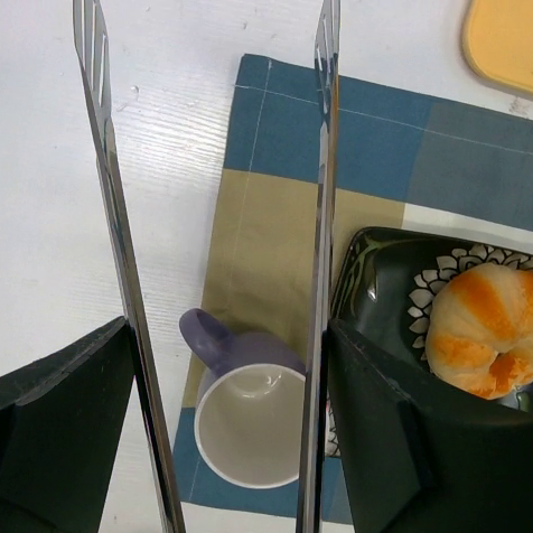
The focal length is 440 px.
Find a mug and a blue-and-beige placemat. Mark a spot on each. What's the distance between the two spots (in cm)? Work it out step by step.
Mug: at (250, 394), depth ≈ 35.6 cm
Blue-and-beige placemat: at (427, 162), depth ≈ 33.6 cm
Difference in the image plane ≈ 22.9 cm
Depth difference = 35.6 - 33.6 = 2.0 cm
Total distance = √(difference in the image plane² + depth difference²) = √(22.9² + 2.0²) = 23.0 cm
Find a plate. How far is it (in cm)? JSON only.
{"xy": [394, 269], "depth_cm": 34.1}
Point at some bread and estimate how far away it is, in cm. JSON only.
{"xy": [502, 325], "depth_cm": 30.2}
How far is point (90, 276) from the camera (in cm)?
34.0
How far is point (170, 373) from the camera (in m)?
0.359
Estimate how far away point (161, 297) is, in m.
0.346
